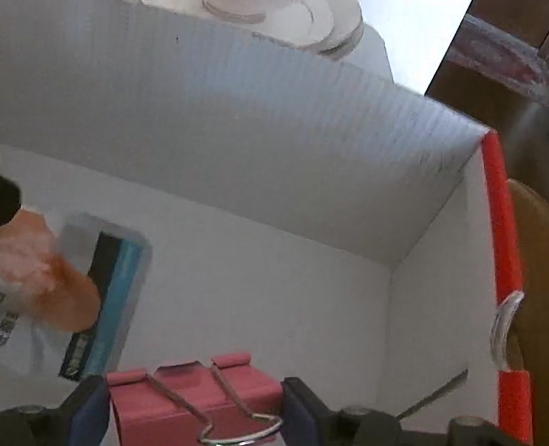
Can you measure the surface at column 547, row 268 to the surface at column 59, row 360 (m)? 0.310
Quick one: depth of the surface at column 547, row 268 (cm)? 32.1
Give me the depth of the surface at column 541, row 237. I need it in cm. 33.0
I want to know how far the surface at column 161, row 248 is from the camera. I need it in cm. 24.6
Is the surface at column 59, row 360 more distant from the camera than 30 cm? No
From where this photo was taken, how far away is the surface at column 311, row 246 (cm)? 27.2
